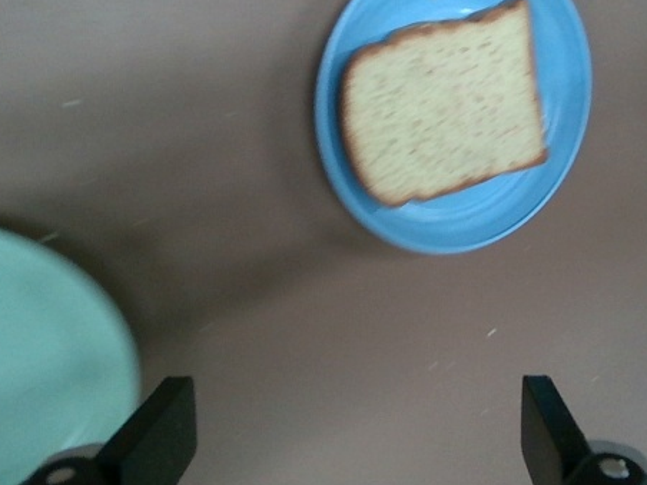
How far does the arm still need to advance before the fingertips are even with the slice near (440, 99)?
198 mm
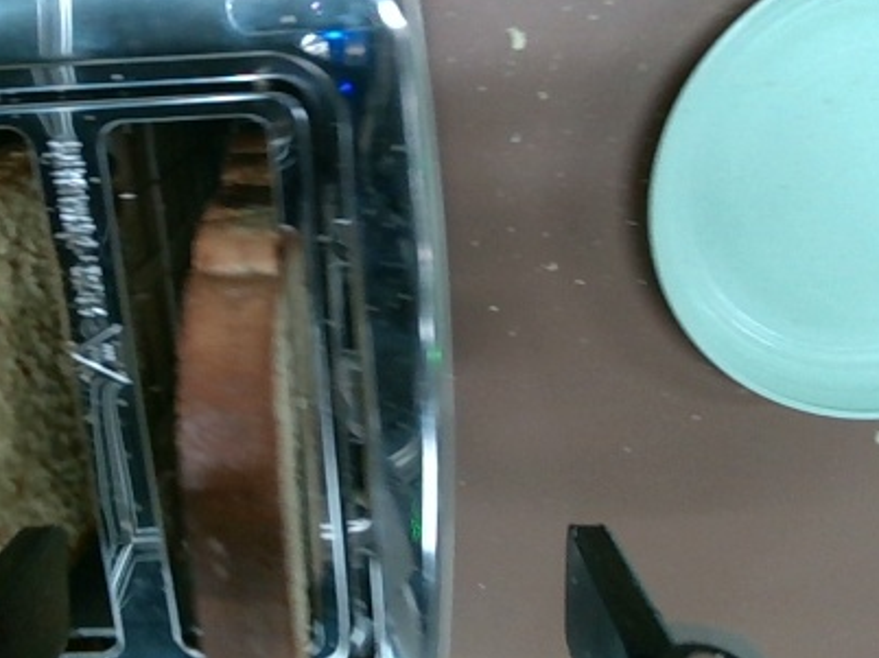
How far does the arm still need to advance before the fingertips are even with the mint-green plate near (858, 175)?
193 mm
